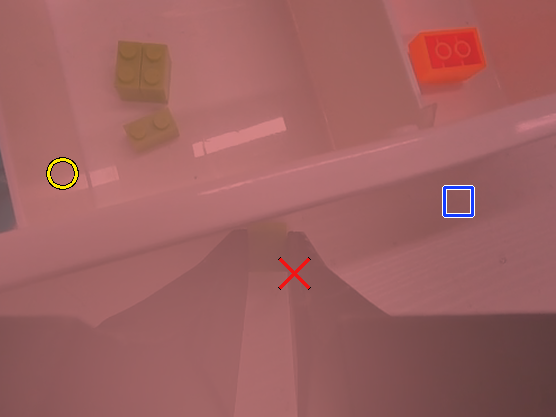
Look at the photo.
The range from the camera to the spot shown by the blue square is 168 mm.
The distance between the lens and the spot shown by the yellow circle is 115 mm.
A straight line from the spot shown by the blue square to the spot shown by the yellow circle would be 137 mm long.
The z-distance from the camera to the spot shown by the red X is 105 mm.
